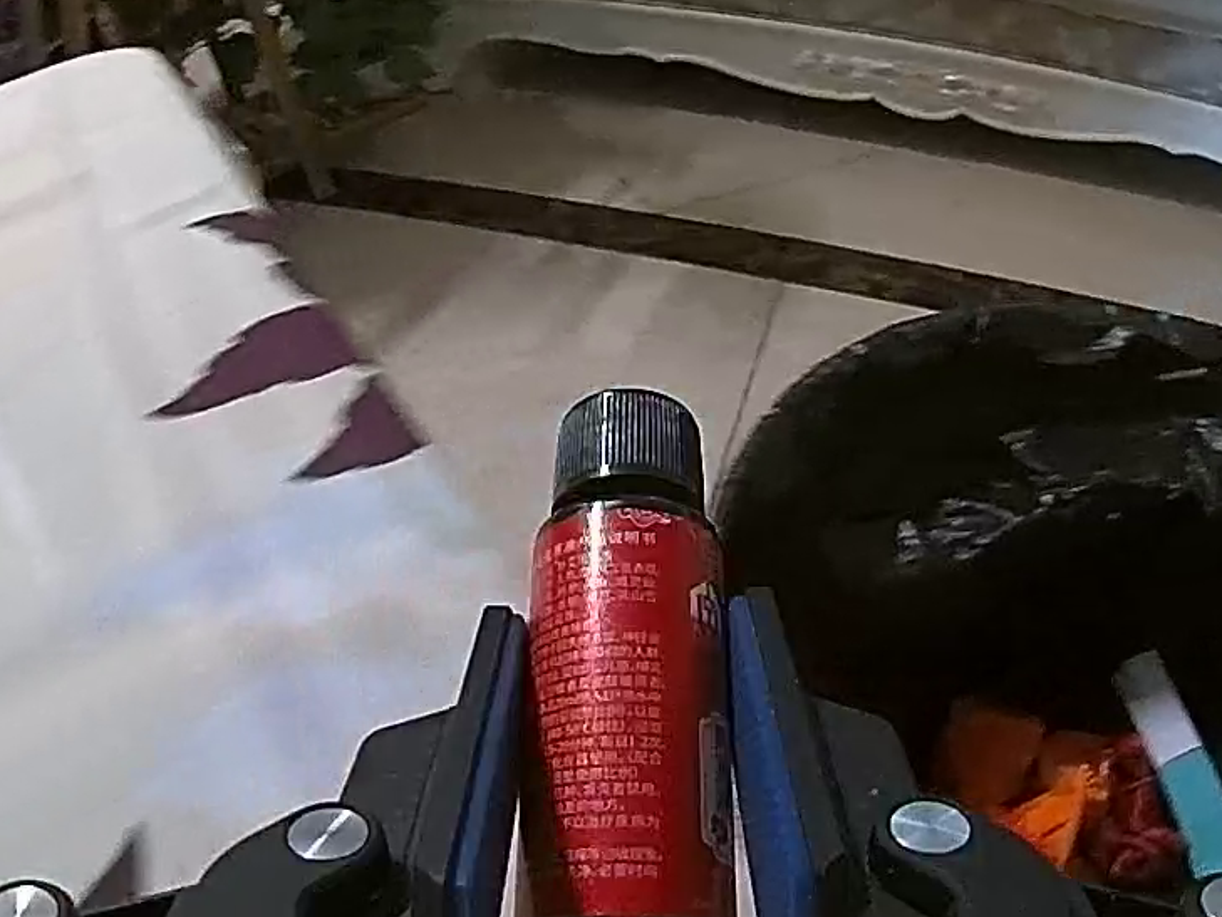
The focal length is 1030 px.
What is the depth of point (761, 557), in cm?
29.5
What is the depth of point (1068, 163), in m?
1.52
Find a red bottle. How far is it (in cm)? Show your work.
Pixel: (621, 728)
Edge pixels: (527, 679), (721, 679)
Span in pixels = 721 - 527 = 194 px
True span ≈ 2.1 cm
Depth = focal length · true span / span in pixels = 1030 · 2.1 / 194 = 11.1 cm
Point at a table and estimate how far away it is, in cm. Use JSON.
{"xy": [27, 431], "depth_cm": 21.7}
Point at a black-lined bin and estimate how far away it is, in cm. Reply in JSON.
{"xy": [1028, 466], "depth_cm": 33.9}
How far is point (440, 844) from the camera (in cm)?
7.9
